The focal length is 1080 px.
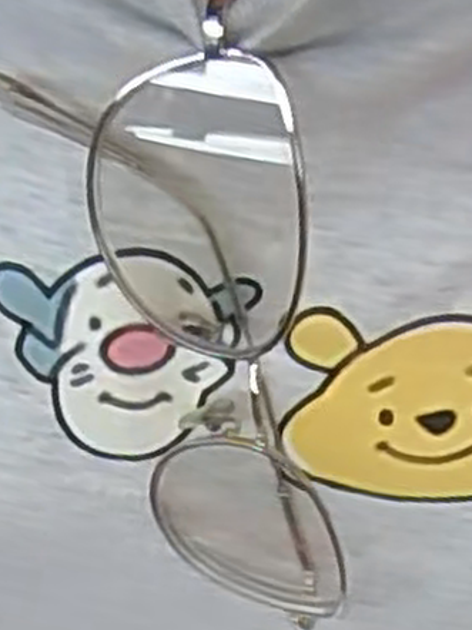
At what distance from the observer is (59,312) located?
221mm

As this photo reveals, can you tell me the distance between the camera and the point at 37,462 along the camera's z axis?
9.18 inches

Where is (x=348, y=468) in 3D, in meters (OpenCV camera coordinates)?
(0.024, 0.033, 0.232)

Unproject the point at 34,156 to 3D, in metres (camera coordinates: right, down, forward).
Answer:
(-0.038, -0.029, 0.212)

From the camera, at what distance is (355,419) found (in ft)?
0.743

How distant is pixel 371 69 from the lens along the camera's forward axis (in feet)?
0.597

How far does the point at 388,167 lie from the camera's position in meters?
0.201

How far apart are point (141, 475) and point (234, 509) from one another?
0.022m

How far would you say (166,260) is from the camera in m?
0.215

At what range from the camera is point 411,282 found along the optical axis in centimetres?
20.9

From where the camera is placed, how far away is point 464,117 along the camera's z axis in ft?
0.637

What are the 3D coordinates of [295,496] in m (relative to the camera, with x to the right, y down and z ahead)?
(0.013, 0.040, 0.235)

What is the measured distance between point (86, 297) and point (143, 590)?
8.1 centimetres

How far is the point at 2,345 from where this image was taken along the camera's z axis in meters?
0.225
